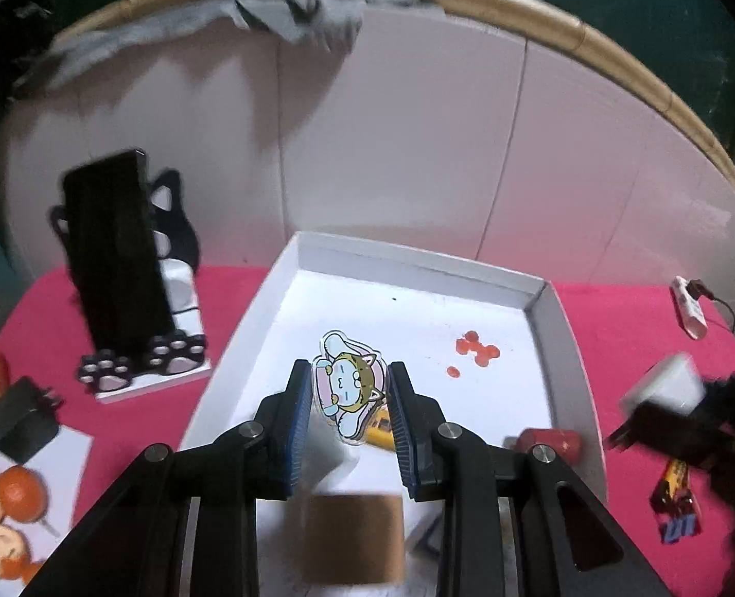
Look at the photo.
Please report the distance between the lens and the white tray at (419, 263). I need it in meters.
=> 0.286
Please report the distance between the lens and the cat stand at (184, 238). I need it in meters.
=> 0.224
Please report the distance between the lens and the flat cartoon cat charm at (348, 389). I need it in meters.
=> 0.112
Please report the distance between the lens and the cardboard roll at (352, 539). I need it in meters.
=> 0.108
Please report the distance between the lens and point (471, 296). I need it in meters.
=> 0.297
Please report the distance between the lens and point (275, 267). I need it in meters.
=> 0.241
